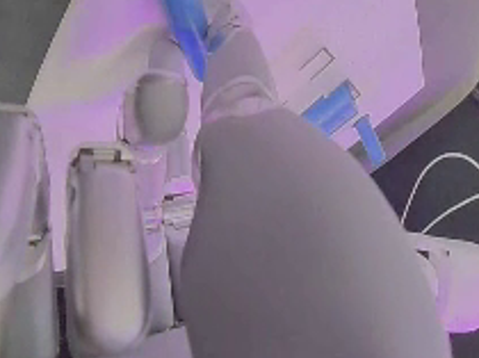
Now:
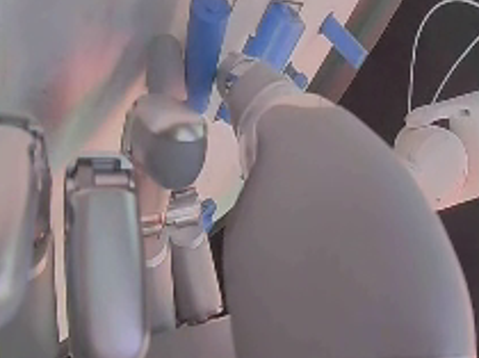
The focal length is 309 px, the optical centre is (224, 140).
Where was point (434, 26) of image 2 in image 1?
[439, 171]
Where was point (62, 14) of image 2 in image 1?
[237, 4]
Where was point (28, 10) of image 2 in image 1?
out of view
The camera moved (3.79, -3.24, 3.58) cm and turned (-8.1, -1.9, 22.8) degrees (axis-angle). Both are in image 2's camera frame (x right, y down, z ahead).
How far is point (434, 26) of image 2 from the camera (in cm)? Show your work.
Same point in image 1: (439, 171)
Lens distortion: too large to triangulate
Estimated depth ≈ 58.4 cm
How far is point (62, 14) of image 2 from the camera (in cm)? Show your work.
Same point in image 1: (237, 4)
Lens distortion: too large to triangulate
Estimated depth ≈ 8.6 cm
